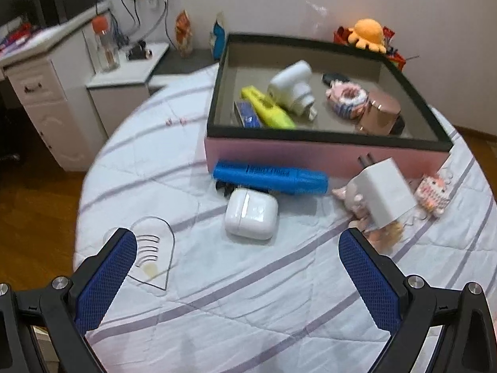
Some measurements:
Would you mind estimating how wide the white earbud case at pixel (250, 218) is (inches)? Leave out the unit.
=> 1.7
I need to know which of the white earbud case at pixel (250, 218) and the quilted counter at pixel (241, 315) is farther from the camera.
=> white earbud case
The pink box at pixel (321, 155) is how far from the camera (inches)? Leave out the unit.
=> 8.7
